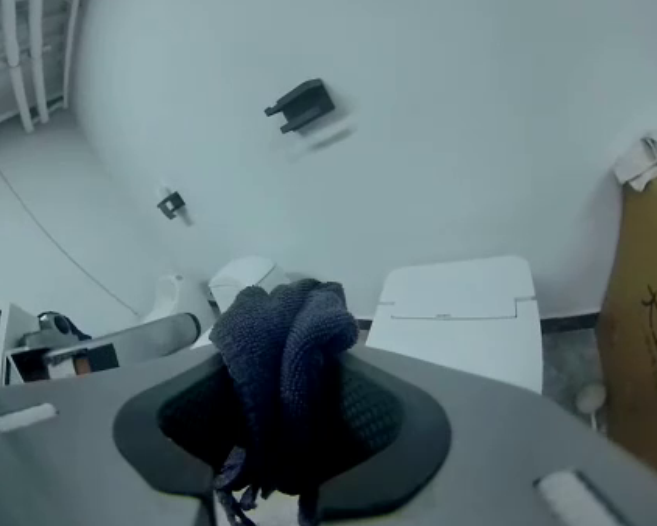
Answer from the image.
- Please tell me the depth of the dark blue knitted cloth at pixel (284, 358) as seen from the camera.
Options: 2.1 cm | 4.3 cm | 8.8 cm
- 8.8 cm
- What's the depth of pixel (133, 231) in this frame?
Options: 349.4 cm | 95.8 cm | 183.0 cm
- 183.0 cm
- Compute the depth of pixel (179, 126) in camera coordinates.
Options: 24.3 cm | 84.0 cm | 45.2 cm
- 84.0 cm
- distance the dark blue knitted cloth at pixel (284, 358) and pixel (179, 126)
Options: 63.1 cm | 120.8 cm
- 120.8 cm
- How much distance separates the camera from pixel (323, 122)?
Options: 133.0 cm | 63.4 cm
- 63.4 cm
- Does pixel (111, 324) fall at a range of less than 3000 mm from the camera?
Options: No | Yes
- Yes
